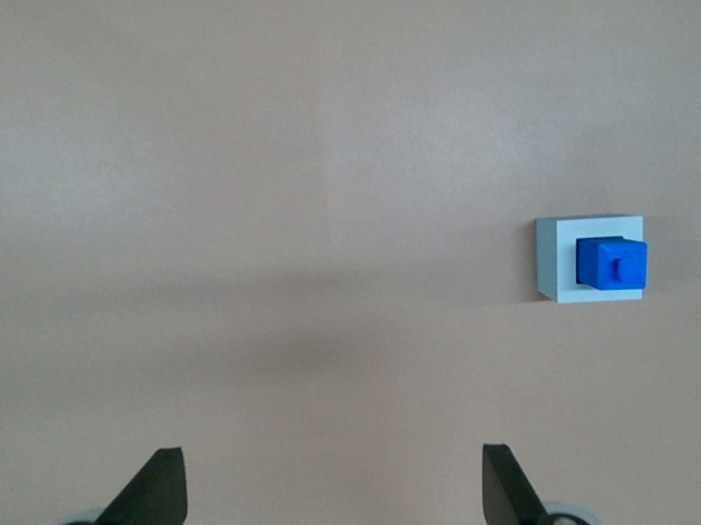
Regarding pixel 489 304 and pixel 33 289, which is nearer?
pixel 489 304

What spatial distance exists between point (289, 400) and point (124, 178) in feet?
1.159

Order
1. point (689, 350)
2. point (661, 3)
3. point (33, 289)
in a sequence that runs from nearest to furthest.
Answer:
point (661, 3)
point (689, 350)
point (33, 289)

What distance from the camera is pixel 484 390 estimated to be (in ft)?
2.083

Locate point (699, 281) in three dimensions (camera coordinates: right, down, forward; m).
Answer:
(0.427, 0.023, 0.592)

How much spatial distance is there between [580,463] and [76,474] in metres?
0.688

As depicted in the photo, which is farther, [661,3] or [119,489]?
[119,489]

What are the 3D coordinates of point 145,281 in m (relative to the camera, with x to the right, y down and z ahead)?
(-0.265, 0.025, 0.655)

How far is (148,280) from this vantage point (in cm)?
65.4

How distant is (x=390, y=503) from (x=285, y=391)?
0.210 m

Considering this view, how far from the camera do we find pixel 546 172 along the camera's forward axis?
0.592 metres

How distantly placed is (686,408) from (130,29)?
0.836 metres

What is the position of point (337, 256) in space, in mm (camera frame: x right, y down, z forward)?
(-16, -7, 629)

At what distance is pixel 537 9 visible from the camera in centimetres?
57.0

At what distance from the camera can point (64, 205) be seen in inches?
25.64

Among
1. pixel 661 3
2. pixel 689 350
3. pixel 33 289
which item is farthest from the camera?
pixel 33 289

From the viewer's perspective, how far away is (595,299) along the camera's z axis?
20.89 inches

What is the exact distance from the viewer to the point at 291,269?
0.636m

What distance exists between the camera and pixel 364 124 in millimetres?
605

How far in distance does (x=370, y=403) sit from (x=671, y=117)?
0.505 m

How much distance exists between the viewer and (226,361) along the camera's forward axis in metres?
0.660

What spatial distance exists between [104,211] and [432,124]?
425mm
